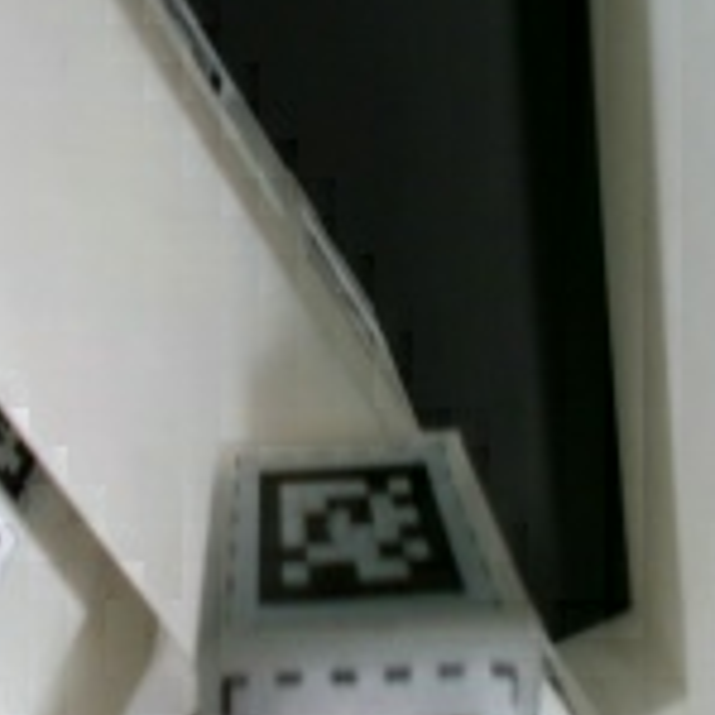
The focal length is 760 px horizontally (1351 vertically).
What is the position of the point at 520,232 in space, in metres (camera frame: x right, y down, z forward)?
(0.042, -0.018, 0.201)

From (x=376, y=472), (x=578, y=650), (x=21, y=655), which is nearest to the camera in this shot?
(x=376, y=472)

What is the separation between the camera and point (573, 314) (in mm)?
206

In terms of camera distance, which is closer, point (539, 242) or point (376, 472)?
point (376, 472)

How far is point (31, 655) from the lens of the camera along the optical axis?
16.4cm

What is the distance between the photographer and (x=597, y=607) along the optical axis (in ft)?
0.719

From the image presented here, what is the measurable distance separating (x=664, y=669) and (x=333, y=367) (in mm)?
141

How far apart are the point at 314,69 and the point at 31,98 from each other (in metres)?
0.109

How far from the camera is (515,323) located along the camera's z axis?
8.04 inches

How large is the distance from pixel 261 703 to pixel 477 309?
146mm

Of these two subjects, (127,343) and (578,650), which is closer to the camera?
(127,343)

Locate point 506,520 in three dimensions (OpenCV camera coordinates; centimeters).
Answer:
(4.1, 2.5, 21.2)

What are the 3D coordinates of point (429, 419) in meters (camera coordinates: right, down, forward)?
(0.019, 0.009, 0.205)

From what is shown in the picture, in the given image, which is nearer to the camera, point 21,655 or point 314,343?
point 314,343

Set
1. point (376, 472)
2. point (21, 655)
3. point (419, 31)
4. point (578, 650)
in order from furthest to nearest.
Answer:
1. point (578, 650)
2. point (419, 31)
3. point (21, 655)
4. point (376, 472)

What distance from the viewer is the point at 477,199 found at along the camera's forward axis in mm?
198

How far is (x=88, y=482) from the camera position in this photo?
9.2cm

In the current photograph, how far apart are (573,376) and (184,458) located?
140mm

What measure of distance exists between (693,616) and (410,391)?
0.075 m

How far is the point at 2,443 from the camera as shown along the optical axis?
0.551ft

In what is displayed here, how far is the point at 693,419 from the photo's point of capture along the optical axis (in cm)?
18.3

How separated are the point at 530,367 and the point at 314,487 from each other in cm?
13.8

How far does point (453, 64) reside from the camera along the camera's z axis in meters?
0.192
